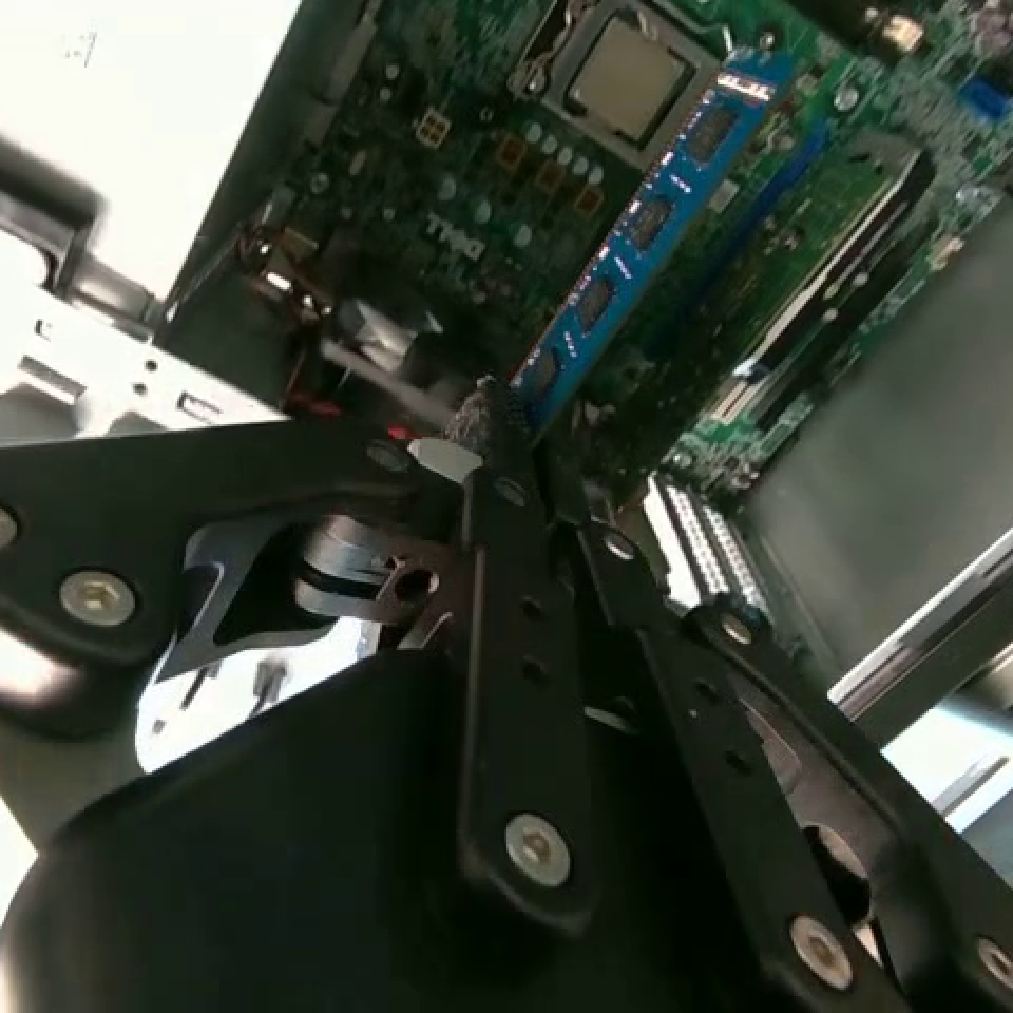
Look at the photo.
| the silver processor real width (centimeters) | 3.5 |
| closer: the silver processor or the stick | stick |
